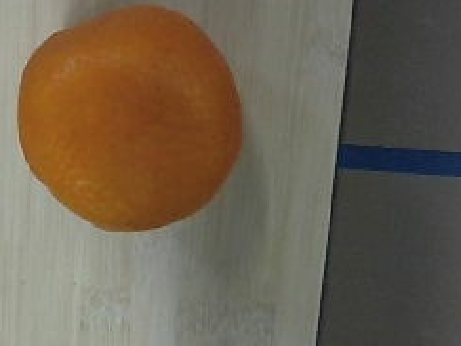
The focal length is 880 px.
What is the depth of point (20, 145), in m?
0.287
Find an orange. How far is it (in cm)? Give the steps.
Position in the image: (128, 116)
Edges: (27, 159), (232, 83)
Size in the image = √((232 - 27)² + (159 - 83)²) = 219 px
Physical size ≈ 6.3 cm
Depth = focal length × physical size / size in the image = 880 × 6.3 / 219 = 25.3 cm
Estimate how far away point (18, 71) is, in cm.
28.0
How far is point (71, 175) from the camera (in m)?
0.245
